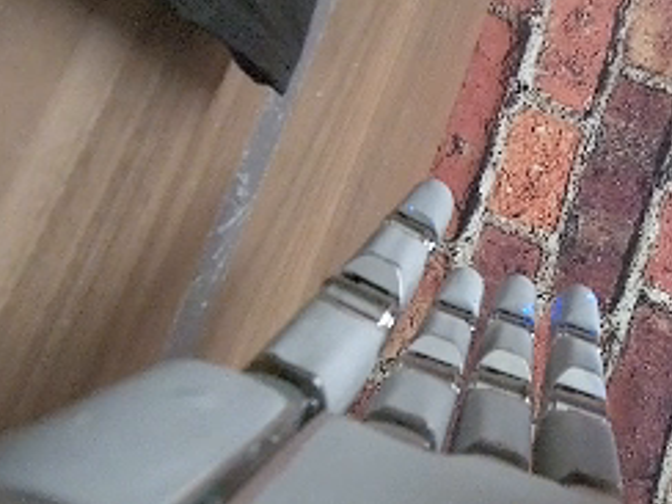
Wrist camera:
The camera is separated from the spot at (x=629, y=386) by 43.1 cm.
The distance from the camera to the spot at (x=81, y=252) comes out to 17.3 cm.
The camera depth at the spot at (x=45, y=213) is 16.0 cm.
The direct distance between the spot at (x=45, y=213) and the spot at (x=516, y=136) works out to 39.3 cm.
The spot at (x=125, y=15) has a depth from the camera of 16.3 cm.
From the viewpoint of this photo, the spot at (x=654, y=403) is 42.5 cm away.
